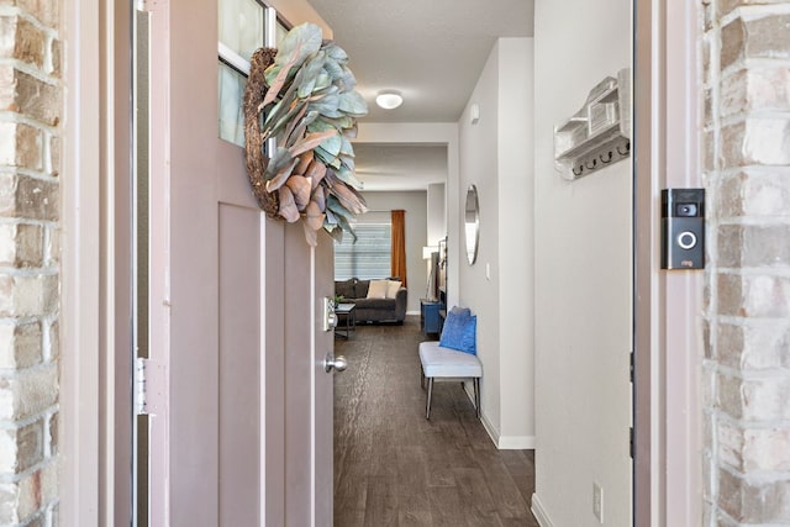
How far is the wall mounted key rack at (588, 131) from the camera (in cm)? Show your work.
Edge pixels: (629, 68), (564, 179)
Real size ≈ 40.4 cm
Apparent size = √((629 − 564)² + (179 − 68)²) = 129 px
Focal length ≈ 500 px
Depth = focal length × real size / apparent size = 500 × 40.4 / 129 = 156.6 cm
